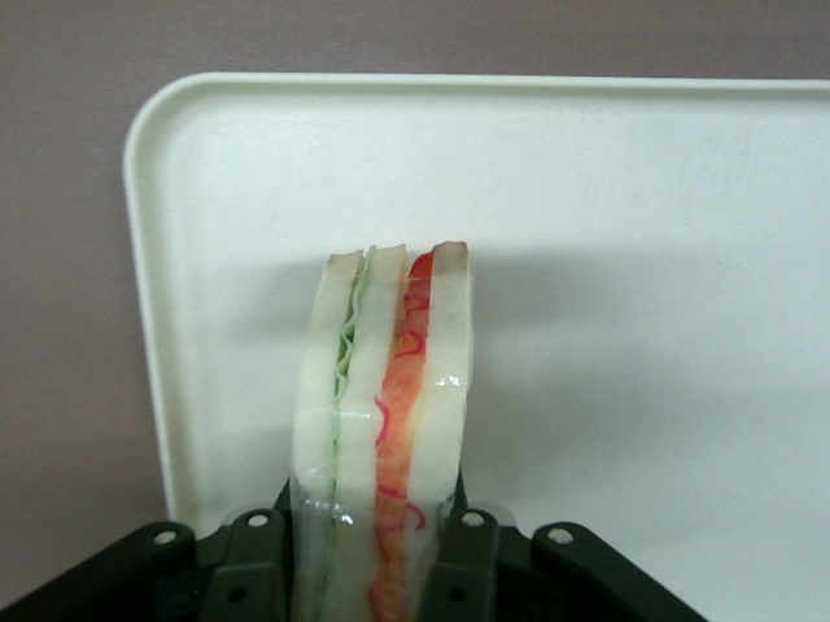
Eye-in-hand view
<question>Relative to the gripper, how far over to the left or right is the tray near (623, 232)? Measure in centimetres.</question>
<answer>right 9.5 cm</answer>
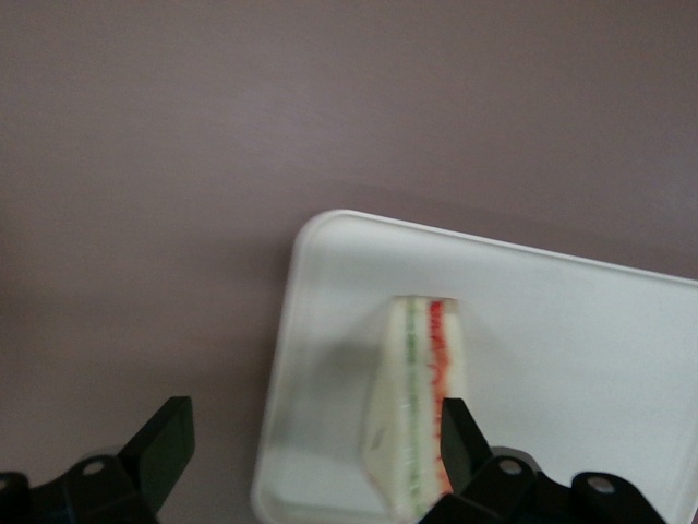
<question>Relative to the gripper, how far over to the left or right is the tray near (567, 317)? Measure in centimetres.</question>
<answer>right 18.4 cm</answer>
